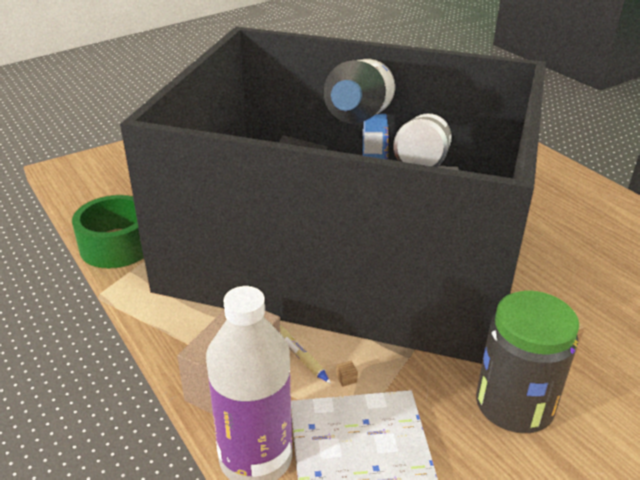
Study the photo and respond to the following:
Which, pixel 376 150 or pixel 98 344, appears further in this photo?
pixel 98 344

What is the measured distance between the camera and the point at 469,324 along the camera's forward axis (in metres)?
0.70

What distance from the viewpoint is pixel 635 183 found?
1.96m

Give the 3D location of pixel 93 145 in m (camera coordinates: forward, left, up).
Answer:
(2.771, 0.912, 0.381)

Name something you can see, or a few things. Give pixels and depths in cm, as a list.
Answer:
- block [347,373]: 69.0 cm

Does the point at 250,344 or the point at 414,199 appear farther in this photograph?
the point at 414,199

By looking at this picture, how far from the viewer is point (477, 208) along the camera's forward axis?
619 mm

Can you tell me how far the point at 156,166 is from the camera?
70.0 cm

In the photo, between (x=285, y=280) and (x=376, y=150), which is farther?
(x=376, y=150)

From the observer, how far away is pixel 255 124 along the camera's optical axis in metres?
0.98

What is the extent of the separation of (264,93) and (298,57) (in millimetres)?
76

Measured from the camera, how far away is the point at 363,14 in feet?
13.49

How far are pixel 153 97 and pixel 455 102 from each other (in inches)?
14.89

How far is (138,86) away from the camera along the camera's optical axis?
3240 millimetres

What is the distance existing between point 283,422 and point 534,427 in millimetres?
241

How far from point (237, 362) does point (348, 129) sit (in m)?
0.49

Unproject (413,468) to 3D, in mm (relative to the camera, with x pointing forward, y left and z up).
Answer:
(610, -83, -203)

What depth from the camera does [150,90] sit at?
320.5 centimetres
